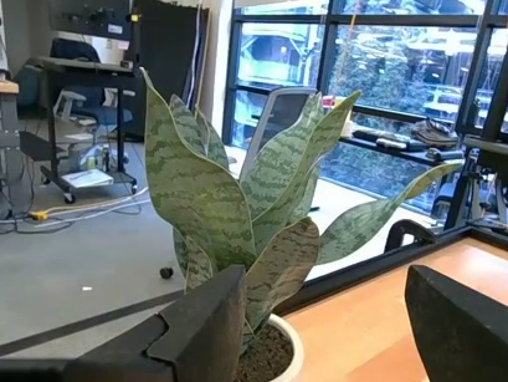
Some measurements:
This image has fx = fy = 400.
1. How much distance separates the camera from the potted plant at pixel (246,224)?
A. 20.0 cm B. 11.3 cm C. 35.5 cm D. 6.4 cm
A
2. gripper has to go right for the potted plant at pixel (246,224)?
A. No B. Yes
A
